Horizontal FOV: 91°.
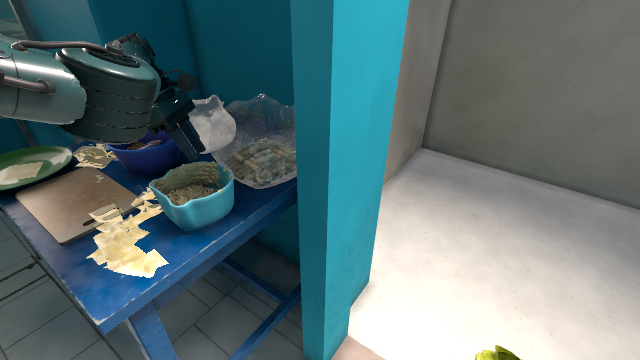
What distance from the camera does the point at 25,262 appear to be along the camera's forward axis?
50.01 inches

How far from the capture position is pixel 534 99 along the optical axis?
1643mm

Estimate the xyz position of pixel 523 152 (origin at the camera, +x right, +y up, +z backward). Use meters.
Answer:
(1.154, 0.156, -1.785)

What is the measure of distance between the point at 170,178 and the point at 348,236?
1.310 feet

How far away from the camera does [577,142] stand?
1.62 metres

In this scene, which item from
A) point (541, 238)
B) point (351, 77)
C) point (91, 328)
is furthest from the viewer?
point (541, 238)

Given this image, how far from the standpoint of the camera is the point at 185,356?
966 mm

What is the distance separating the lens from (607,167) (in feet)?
5.22

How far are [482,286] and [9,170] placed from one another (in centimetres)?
146.7

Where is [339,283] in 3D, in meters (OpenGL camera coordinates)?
(0.049, -0.261, -0.793)

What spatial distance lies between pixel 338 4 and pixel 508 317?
45.55 inches

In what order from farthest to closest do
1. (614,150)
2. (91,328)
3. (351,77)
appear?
(614,150) → (91,328) → (351,77)

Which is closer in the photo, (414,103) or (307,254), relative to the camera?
(307,254)

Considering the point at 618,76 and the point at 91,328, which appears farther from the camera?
the point at 618,76

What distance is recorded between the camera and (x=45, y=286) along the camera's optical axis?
1.18 metres

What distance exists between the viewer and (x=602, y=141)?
1556 mm

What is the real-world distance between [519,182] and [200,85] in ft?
5.69

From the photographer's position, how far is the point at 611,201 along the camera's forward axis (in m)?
1.65

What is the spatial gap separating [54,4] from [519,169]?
218.1 centimetres

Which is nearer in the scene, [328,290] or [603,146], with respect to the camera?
[328,290]

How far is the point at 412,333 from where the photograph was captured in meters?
1.03

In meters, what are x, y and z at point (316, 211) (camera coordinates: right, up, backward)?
(-0.007, -0.062, -0.618)

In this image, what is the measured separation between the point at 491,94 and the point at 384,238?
1051 mm
